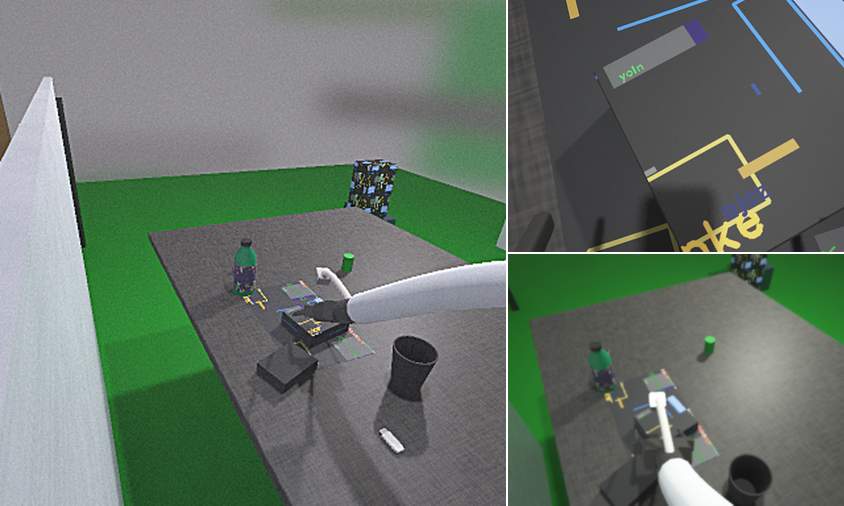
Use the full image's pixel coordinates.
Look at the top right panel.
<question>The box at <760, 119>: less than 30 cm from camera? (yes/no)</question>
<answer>yes</answer>
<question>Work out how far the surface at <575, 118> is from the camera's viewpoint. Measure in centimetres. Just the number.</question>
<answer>19.3</answer>
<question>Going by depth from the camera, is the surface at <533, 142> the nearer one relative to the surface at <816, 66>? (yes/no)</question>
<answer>no</answer>
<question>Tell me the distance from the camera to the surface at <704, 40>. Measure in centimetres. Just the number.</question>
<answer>15.5</answer>
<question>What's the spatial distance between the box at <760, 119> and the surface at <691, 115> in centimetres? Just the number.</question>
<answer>3.1</answer>
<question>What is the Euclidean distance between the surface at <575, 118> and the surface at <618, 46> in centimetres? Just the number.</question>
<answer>5.5</answer>
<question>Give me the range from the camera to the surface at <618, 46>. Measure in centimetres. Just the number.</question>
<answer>20.6</answer>
